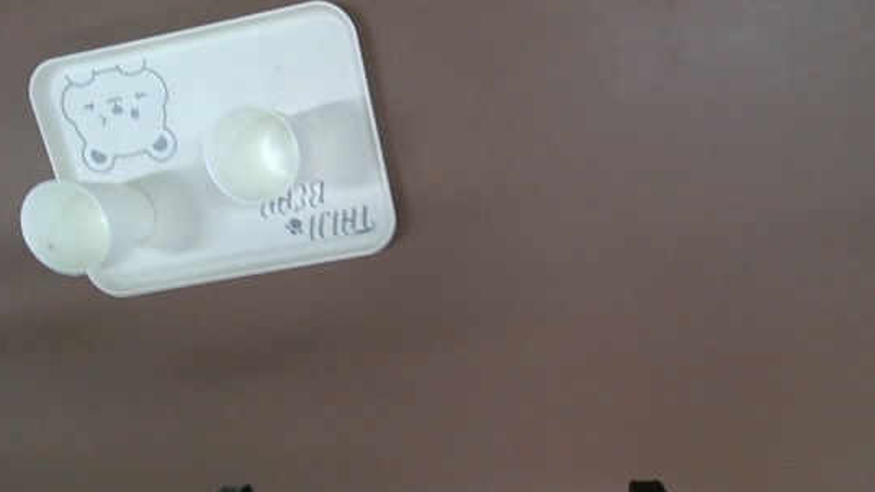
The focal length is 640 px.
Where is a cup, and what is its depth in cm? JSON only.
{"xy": [79, 228], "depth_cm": 52.0}
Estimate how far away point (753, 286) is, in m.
0.563
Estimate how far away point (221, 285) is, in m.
0.607
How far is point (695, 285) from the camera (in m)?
0.567
